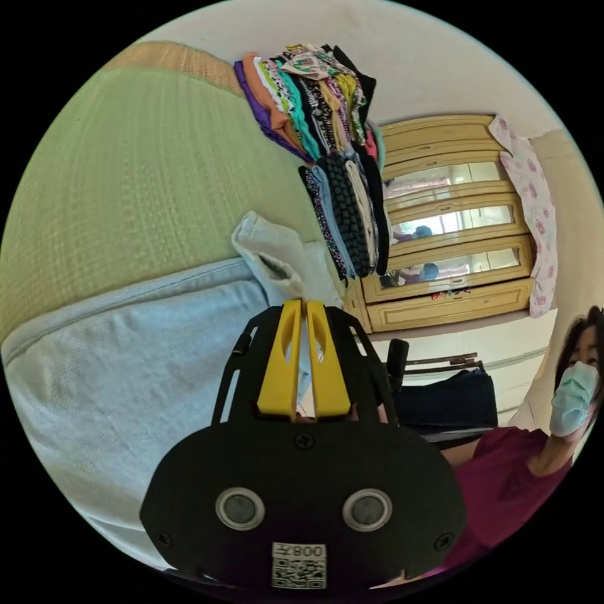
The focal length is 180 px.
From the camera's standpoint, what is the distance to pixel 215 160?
29.5 cm

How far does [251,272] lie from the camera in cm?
33.6

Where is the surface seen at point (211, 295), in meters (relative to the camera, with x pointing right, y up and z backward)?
(-0.147, 0.020, -0.255)

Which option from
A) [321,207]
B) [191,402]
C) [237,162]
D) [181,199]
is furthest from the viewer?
[321,207]

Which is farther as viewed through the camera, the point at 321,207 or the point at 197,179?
the point at 321,207

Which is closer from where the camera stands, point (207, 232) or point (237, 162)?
point (207, 232)

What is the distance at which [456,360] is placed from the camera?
4.226ft

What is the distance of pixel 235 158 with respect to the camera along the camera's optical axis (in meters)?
0.348

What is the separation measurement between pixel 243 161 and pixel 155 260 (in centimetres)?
37.9

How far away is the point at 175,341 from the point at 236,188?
14.40 inches

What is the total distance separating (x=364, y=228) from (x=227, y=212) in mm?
547

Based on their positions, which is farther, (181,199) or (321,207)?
(321,207)

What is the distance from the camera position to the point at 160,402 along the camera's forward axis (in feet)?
0.520

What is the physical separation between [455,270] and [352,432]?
2.666m

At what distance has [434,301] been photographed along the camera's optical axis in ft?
6.881

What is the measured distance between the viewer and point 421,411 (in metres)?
1.027

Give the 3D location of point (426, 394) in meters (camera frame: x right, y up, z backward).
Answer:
(0.963, -0.686, -1.105)

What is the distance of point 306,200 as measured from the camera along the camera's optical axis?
66.5 cm

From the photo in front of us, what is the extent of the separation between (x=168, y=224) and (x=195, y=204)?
75 mm

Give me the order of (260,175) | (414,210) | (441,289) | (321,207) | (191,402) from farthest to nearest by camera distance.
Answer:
1. (441,289)
2. (414,210)
3. (321,207)
4. (260,175)
5. (191,402)

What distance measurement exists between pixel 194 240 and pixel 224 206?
0.382 feet

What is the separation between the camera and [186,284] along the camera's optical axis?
0.231 meters

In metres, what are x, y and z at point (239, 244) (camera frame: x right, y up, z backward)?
(-0.130, 0.125, -0.324)
